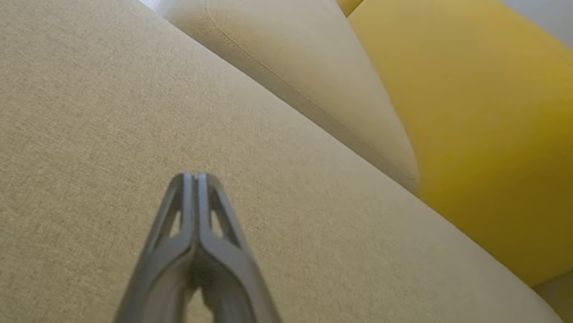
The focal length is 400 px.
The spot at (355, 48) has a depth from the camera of 1158 mm.
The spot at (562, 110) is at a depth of 782 mm.
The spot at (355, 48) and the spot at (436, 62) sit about 205 mm from each other.
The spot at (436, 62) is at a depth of 1074 mm.
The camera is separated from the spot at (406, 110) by 1042 mm.
